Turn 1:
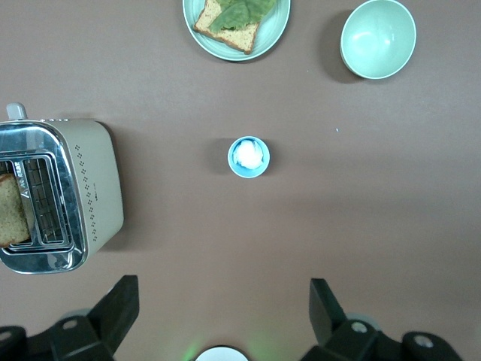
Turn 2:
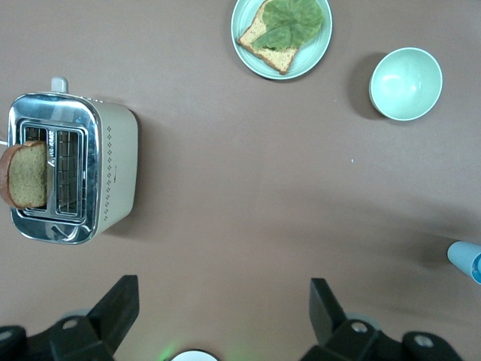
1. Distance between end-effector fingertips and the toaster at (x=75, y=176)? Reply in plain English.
About 42.6 centimeters straight-line.
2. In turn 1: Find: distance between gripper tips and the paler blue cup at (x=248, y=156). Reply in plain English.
44.1 centimeters.
